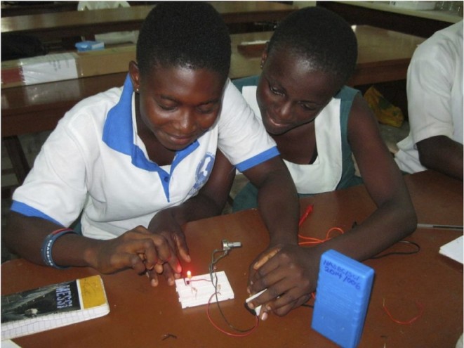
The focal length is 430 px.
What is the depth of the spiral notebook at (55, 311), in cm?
84.3
